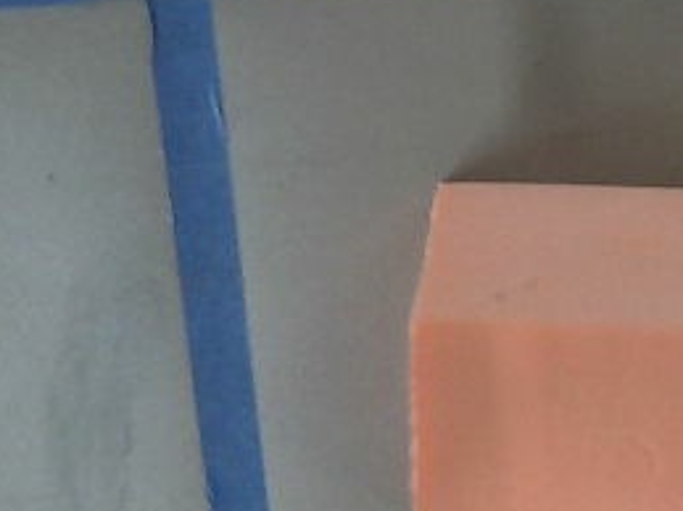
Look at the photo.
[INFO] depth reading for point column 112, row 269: 20.3 centimetres
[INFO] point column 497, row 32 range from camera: 18.1 centimetres
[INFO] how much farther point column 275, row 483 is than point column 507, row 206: 3.5 centimetres
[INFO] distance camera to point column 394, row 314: 19.8 centimetres
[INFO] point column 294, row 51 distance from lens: 18.7 centimetres
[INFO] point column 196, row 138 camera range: 19.4 centimetres
